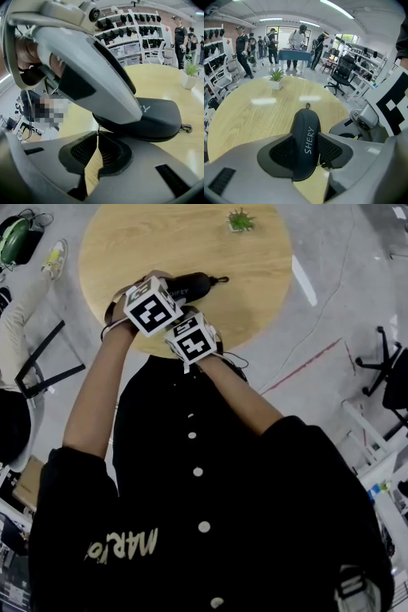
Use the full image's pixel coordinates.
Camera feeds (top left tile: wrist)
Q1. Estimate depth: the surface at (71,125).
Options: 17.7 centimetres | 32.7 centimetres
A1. 17.7 centimetres

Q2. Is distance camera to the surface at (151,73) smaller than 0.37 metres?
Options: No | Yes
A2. Yes

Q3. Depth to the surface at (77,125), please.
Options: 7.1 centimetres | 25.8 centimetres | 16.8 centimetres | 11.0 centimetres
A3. 16.8 centimetres

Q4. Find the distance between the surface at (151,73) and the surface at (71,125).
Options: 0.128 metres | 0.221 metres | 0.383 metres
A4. 0.383 metres

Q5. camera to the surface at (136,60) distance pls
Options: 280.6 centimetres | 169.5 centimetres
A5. 169.5 centimetres

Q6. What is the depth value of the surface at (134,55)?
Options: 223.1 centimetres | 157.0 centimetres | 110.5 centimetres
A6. 157.0 centimetres

